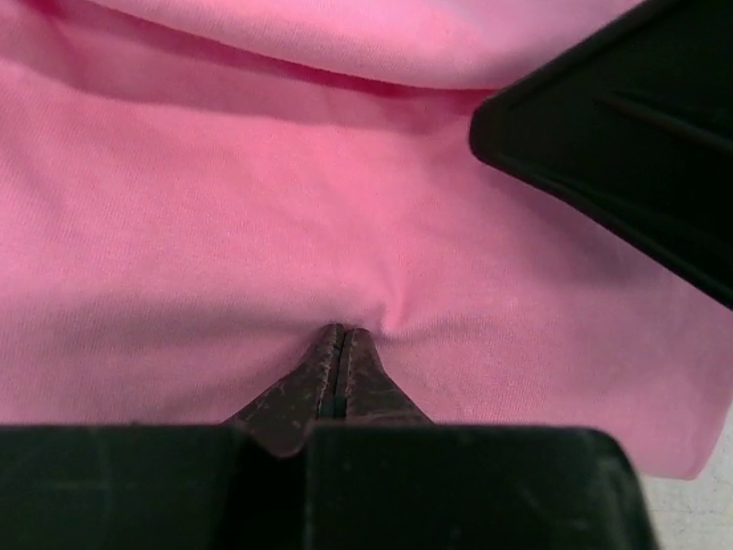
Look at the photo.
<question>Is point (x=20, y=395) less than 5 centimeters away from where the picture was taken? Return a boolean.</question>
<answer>false</answer>
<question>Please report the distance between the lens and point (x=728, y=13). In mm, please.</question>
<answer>85 millimeters</answer>
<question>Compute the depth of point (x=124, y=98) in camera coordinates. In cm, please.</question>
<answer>13.3 centimeters</answer>
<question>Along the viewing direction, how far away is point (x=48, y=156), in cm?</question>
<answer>12.4 centimeters</answer>
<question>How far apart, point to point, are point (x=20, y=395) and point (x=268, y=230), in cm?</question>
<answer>7.2 centimeters</answer>
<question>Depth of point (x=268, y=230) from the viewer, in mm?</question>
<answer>139 millimeters</answer>
